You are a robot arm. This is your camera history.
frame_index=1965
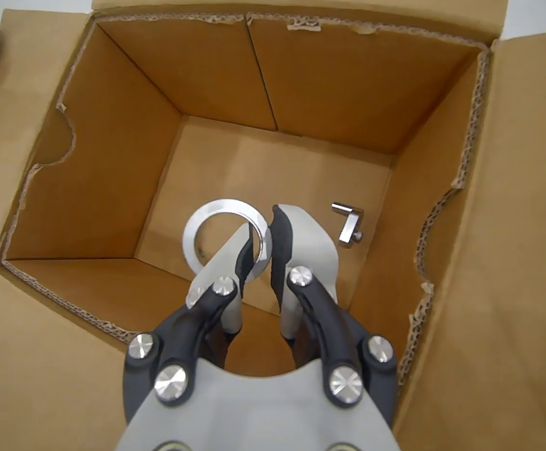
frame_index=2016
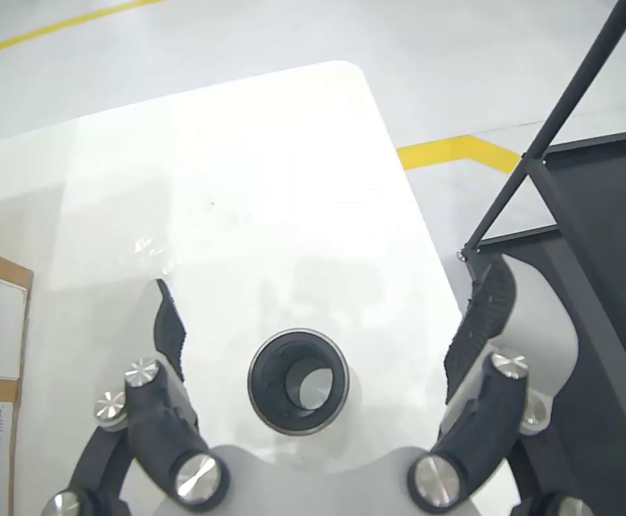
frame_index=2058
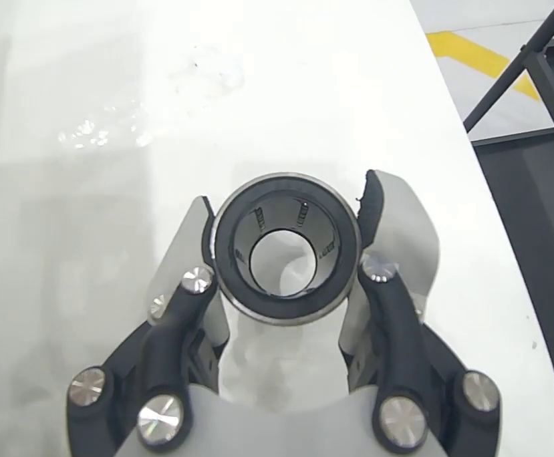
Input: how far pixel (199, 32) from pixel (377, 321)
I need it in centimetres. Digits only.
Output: 24.8
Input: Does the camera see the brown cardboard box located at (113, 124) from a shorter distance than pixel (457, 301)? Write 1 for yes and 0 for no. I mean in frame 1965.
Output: 0
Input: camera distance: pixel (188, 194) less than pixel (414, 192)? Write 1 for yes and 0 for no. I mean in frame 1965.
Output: 0
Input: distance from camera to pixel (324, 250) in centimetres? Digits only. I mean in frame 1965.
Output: 9.3
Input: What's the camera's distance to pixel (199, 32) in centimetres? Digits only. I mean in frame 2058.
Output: 23.5
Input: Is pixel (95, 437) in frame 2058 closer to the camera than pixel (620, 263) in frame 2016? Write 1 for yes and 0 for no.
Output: 1
